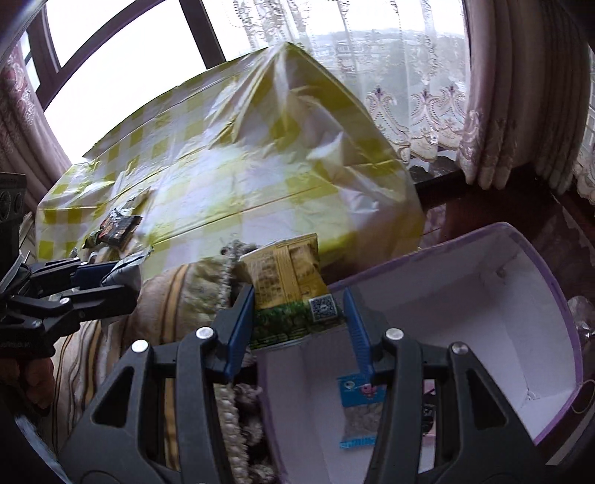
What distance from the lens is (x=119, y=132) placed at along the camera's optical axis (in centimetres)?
53.5

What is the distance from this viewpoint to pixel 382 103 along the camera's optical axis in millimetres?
790

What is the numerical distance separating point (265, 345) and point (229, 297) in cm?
9.0

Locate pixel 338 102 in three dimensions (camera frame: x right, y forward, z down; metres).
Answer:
(0.050, 0.275, -0.177)

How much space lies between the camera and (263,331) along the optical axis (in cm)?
10.7

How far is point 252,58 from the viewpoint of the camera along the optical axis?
0.490 metres

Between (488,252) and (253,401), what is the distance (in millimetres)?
319

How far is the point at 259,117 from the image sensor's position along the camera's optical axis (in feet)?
1.129

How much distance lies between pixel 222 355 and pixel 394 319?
262 mm

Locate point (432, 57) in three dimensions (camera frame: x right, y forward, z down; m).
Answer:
(0.496, 0.568, -0.661)

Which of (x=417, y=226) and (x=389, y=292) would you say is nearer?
(x=389, y=292)

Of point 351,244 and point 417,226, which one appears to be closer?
point 351,244

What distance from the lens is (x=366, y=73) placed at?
67.5 cm

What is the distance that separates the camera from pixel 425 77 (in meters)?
0.662

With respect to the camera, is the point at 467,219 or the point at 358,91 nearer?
the point at 358,91

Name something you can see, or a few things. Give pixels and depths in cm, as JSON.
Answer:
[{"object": "yellow-and-green snack packet", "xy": [290, 283], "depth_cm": 11.7}, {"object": "blue header", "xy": [353, 392], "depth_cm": 21.3}]

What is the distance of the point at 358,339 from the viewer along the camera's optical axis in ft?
0.280

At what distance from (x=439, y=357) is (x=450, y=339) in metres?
0.238
